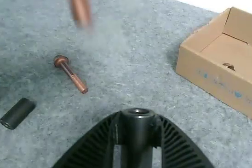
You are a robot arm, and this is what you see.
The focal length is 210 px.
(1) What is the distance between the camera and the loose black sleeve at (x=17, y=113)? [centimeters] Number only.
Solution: 23.3
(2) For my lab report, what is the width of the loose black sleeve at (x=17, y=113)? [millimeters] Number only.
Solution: 19
